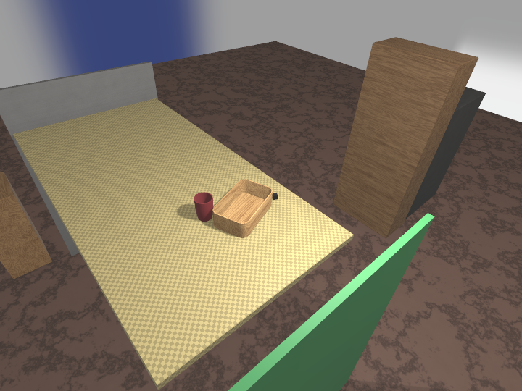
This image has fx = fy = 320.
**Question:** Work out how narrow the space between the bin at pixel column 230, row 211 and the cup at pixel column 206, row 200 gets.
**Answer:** 1 cm

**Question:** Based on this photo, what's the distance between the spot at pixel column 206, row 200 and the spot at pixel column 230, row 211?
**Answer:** 10 cm

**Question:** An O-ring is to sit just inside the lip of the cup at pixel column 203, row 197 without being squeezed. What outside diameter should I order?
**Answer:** 6 cm

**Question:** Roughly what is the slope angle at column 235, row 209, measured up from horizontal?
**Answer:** 0°

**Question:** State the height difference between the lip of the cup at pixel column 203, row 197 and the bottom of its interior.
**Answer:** 9 cm

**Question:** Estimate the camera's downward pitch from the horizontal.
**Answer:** 39°

